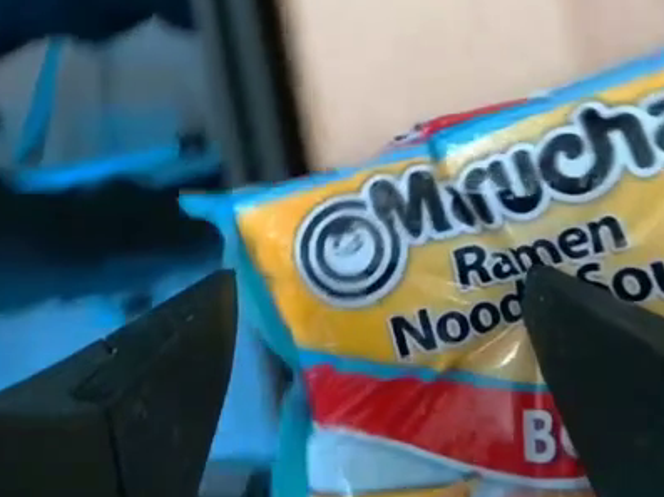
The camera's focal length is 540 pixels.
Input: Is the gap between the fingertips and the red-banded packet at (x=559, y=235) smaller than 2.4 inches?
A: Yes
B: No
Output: A: Yes
